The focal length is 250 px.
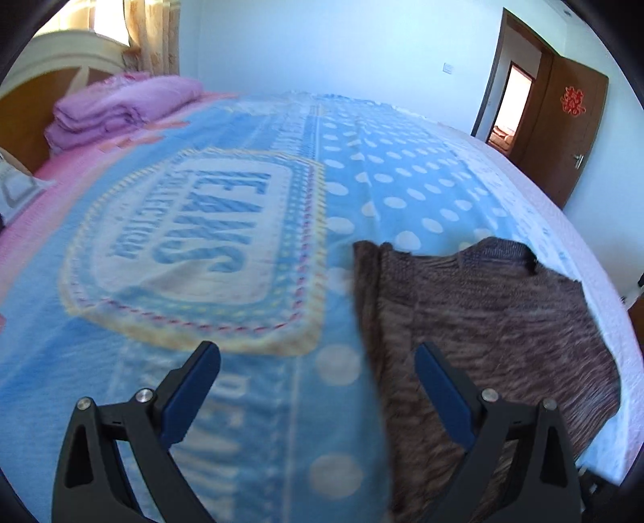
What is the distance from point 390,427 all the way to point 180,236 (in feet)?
0.77

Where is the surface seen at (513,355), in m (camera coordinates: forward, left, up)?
(0.162, -0.183, -0.075)

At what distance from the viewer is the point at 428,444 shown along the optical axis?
0.365 feet

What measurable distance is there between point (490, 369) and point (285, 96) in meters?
1.04

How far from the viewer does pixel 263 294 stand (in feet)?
0.60

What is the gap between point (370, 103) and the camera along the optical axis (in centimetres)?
90.8

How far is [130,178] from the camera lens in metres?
0.28

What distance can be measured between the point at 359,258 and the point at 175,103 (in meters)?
0.87

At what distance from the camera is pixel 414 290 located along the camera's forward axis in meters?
0.19

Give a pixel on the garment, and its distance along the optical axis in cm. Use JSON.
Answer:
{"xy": [483, 322], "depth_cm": 18.4}

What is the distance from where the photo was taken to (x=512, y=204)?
1.281ft

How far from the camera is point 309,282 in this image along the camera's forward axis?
0.20 metres

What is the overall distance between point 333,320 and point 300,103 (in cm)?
80.3

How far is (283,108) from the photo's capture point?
604mm

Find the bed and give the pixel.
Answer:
[584,250]

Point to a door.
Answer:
(572, 133)

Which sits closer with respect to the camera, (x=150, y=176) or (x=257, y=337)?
(x=257, y=337)

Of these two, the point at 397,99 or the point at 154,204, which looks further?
the point at 397,99

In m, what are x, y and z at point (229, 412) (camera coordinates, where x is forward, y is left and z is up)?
(0.121, 0.050, -0.082)

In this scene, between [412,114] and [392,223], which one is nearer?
[392,223]
